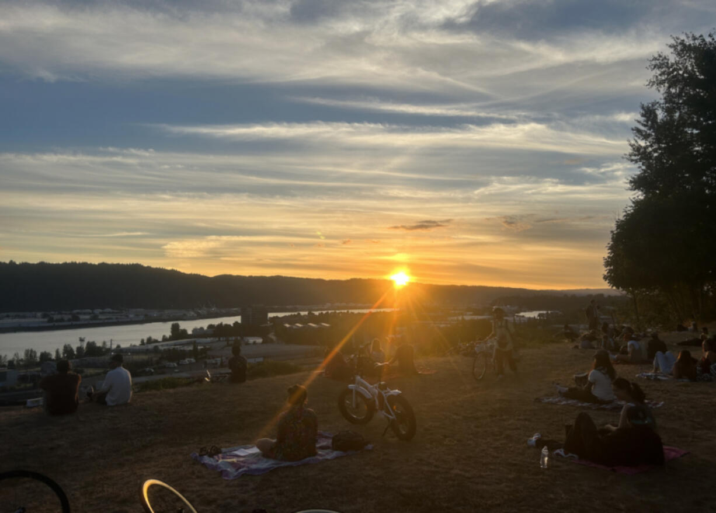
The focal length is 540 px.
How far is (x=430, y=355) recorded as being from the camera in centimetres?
2269

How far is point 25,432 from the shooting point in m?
9.84

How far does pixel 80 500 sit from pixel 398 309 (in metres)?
54.2

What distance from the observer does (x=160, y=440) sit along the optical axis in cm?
998

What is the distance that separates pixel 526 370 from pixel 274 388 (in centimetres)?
794

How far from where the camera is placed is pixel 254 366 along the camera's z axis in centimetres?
2025

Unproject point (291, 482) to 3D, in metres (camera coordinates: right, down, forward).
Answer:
(-0.82, 2.80, 6.68)

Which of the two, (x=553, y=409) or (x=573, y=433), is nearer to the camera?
(x=573, y=433)

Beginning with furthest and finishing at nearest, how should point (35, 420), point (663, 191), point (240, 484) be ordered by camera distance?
point (663, 191) → point (35, 420) → point (240, 484)

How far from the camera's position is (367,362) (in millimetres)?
15188

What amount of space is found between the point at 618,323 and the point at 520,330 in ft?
29.1

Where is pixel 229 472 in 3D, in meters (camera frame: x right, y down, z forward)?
(-1.68, 2.84, 7.09)

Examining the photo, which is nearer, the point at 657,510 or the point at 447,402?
the point at 657,510

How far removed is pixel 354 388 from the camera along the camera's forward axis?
33.1ft

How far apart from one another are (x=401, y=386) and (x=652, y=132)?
82.1ft

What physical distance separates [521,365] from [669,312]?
2098 cm

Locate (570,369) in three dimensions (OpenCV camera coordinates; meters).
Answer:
(6.67, 3.55, 16.89)

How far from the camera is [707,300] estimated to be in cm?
3047

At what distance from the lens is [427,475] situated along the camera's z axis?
22.5ft

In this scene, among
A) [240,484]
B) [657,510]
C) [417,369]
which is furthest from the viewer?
[417,369]

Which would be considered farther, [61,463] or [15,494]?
[61,463]

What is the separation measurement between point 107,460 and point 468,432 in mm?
5937

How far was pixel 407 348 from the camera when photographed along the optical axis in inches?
648
